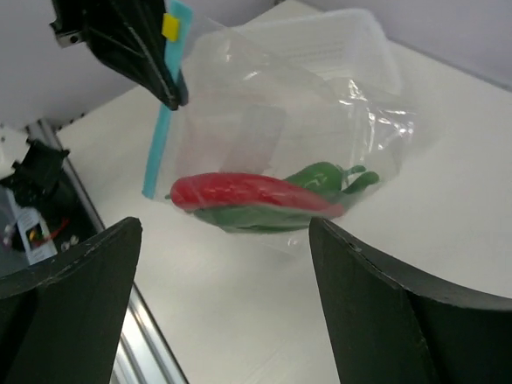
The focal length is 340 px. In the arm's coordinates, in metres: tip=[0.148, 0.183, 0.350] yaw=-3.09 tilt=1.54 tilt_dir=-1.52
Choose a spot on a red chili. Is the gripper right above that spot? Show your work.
Red chili: at (240, 191)
Spot straight below the gripper: (274, 365)
Offset right in the picture ≈ -0.004 m
Offset up in the picture ≈ 0.083 m
Picture right, in the arm's axes = (cos(yaw), sin(yaw)) = (cos(-3.09), sin(-3.09)) = (-0.999, -0.052)
Picture up, in the arm's axes = (-sin(yaw), cos(yaw)) = (0.052, -0.999)
Move = offset right * picture right + offset up * picture up = -0.004 * (-0.999, -0.052) + 0.083 * (0.052, -0.999) = (0.008, -0.083) m
Goal = tip + move = (0.148, 0.183) + (0.008, -0.083) = (0.156, 0.100) m
Distance to move = sqrt(0.008^2 + (-0.083)^2) = 0.083 m
Lined up (within 0.02 m)? 0.083 >= 0.02, so no
